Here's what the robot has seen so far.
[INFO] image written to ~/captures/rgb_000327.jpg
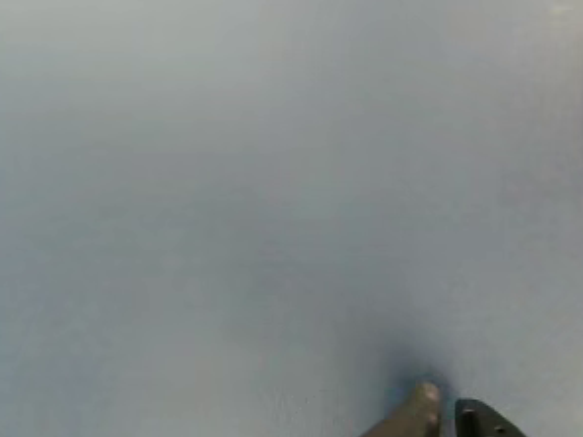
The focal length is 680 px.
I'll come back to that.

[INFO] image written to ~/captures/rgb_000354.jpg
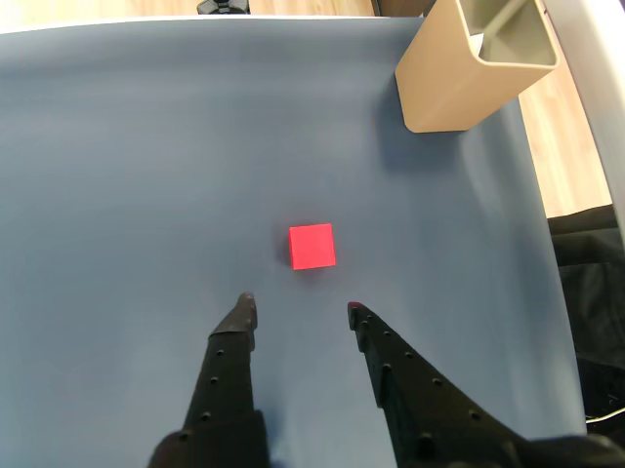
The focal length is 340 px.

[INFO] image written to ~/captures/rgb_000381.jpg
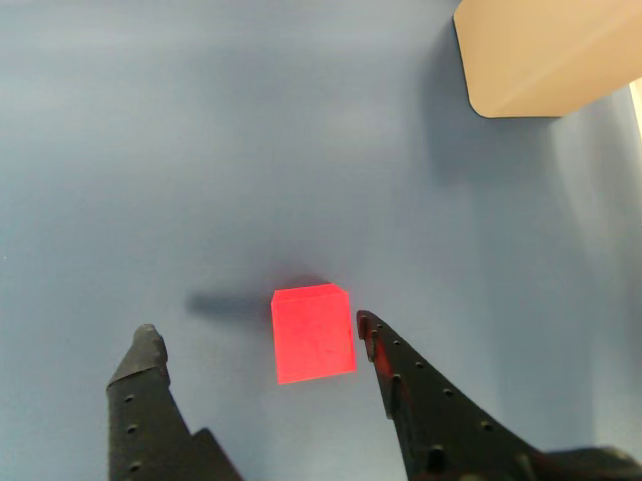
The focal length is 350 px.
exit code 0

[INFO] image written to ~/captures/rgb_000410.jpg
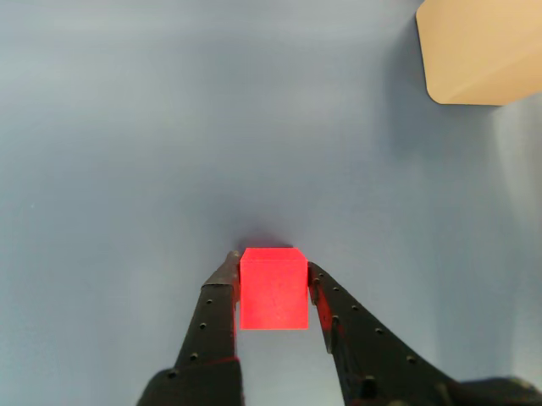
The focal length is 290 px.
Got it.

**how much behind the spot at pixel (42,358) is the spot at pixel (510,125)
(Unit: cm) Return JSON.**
{"result_cm": 3.6}

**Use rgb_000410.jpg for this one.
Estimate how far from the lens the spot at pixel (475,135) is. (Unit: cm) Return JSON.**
{"result_cm": 20.3}

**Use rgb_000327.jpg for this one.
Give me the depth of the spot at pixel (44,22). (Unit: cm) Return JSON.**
{"result_cm": 18.1}

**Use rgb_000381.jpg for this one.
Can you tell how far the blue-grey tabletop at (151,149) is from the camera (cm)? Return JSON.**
{"result_cm": 17.7}

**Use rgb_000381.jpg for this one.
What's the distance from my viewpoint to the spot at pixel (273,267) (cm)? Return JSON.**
{"result_cm": 18.4}

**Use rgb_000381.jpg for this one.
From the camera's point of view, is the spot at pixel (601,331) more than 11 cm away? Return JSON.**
{"result": true}

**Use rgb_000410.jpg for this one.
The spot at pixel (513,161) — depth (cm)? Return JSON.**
{"result_cm": 20.8}

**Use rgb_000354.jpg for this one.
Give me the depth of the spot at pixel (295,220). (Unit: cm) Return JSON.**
{"result_cm": 29.0}

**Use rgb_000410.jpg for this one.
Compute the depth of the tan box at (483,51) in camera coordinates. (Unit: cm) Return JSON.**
{"result_cm": 15.4}

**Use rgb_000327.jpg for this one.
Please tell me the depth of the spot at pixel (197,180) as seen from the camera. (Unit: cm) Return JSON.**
{"result_cm": 16.7}

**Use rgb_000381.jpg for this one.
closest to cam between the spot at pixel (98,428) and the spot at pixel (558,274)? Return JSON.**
{"result": "spot at pixel (98,428)"}

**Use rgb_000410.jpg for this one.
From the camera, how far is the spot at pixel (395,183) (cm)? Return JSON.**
{"result_cm": 19.6}

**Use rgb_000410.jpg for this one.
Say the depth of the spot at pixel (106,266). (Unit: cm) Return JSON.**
{"result_cm": 17.4}

